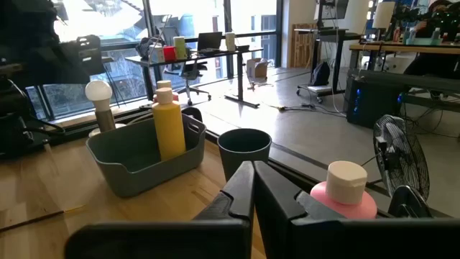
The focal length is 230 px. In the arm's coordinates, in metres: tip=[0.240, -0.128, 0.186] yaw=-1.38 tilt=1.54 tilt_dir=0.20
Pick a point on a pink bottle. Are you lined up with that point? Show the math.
Pink bottle: at (339, 193)
Spot straight below the gripper: below the picture
Offset right in the picture ≈ 0.063 m
Offset up in the picture ≈ 0.046 m
Picture right, in the arm's axes = (cos(yaw), sin(yaw)) = (cos(-1.38), sin(-1.38)) = (0.190, -0.982)
Picture up, in the arm's axes = (-sin(yaw), cos(yaw)) = (0.982, 0.190)
Move = offset right * picture right + offset up * picture up = 0.063 * (0.190, -0.982) + 0.046 * (0.982, 0.190) = (0.057, -0.053) m
New position = tip + move = (0.240, -0.128) + (0.057, -0.053) = (0.297, -0.181) m
Length of the move = sqrt(0.057^2 + (-0.053)^2) = 0.078 m
Lined up (within 0.02 m)? 0.078 >= 0.02, so no
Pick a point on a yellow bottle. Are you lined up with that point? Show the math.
Yellow bottle: at (167, 108)
Spot straight below the gripper: below the picture
Offset right in the picture ≈ -0.133 m
Offset up in the picture ≈ 0.289 m
Picture right, in the arm's axes = (cos(yaw), sin(yaw)) = (cos(-1.38), sin(-1.38)) = (0.190, -0.982)
Picture up, in the arm's axes = (-sin(yaw), cos(yaw)) = (0.982, 0.190)
Move = offset right * picture right + offset up * picture up = -0.133 * (0.190, -0.982) + 0.289 * (0.982, 0.190) = (0.259, 0.186) m
New position = tip + move = (0.240, -0.128) + (0.259, 0.186) = (0.499, 0.058) m
Length of the move = sqrt(0.259^2 + 0.186^2) = 0.319 m
Lined up (within 0.02 m)? 0.319 >= 0.02, so no
